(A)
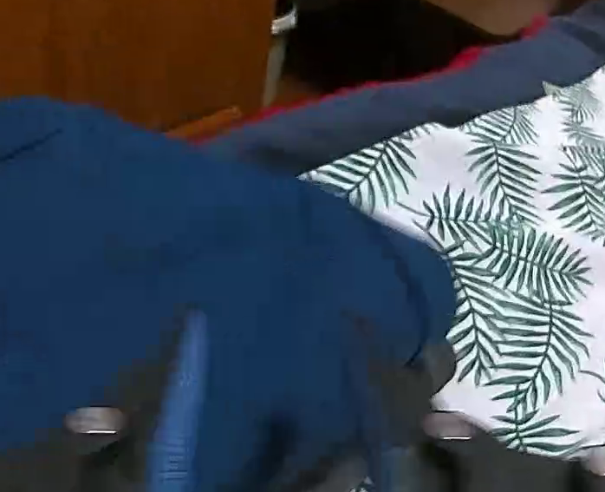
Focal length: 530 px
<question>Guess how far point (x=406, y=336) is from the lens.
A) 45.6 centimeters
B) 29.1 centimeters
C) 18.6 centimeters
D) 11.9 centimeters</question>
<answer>C</answer>
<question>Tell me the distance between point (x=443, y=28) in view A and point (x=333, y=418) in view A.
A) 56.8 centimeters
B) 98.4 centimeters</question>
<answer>B</answer>
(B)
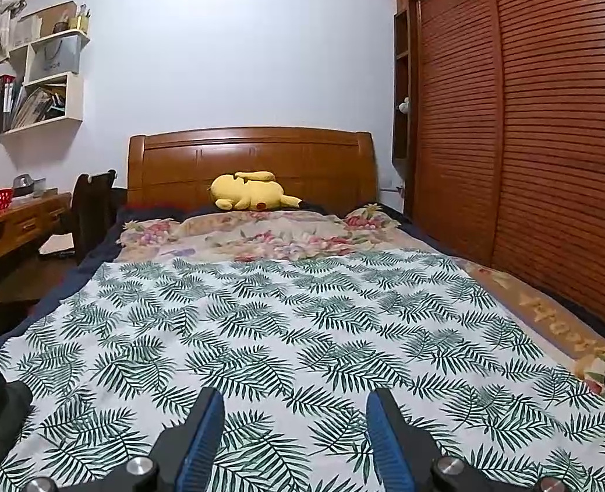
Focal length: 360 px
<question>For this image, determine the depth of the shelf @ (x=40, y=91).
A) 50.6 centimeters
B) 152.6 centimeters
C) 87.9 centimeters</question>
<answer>B</answer>
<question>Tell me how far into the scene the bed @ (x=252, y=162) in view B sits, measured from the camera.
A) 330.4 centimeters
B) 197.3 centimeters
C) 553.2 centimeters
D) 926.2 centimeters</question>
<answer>B</answer>
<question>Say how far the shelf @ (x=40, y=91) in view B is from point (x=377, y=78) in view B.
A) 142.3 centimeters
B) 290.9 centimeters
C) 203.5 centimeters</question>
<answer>C</answer>
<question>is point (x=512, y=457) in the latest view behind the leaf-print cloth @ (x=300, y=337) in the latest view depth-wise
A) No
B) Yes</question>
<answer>A</answer>
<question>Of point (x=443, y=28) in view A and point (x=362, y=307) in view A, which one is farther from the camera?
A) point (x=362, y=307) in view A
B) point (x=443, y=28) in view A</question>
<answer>B</answer>
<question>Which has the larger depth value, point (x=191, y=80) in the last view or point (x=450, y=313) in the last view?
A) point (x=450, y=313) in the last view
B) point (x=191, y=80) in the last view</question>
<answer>B</answer>
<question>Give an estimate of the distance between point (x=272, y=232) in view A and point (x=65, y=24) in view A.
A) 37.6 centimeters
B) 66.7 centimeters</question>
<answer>B</answer>
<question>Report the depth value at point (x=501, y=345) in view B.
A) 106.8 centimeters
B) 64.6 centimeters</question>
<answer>B</answer>
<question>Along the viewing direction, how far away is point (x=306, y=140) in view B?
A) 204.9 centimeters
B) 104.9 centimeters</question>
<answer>A</answer>
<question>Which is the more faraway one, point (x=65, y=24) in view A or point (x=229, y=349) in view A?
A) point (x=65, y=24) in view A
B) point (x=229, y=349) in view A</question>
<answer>A</answer>
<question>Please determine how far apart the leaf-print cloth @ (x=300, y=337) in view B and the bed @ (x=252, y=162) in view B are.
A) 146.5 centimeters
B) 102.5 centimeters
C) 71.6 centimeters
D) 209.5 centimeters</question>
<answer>A</answer>
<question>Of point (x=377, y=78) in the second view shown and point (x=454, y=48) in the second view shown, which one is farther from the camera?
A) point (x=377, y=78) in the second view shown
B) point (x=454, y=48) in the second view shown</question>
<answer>A</answer>
